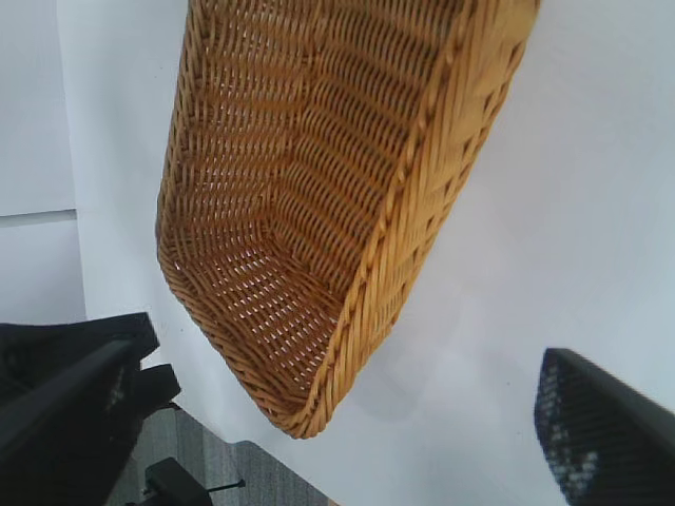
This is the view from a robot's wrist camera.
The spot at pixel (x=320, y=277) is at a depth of 36.9 cm.
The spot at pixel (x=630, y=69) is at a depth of 22.3 cm.
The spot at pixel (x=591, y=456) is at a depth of 10.0 cm.
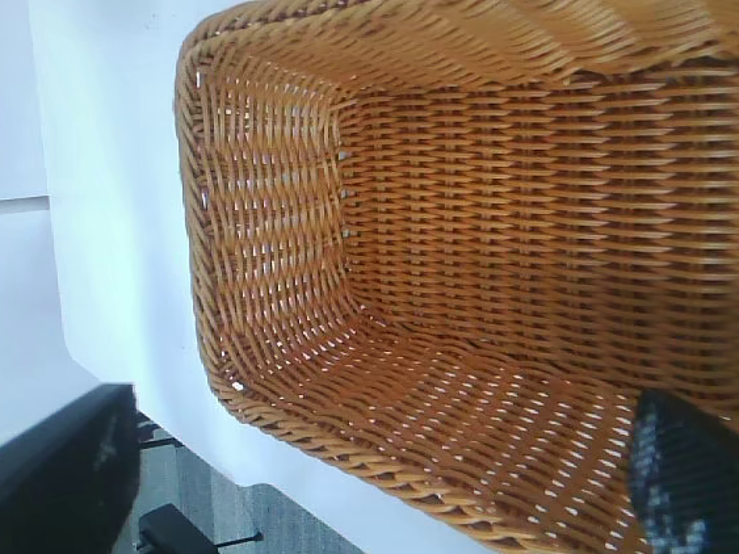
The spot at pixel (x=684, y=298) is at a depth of 24.3 cm.
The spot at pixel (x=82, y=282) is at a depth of 67.7 cm.
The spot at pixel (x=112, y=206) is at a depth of 59.7 cm.
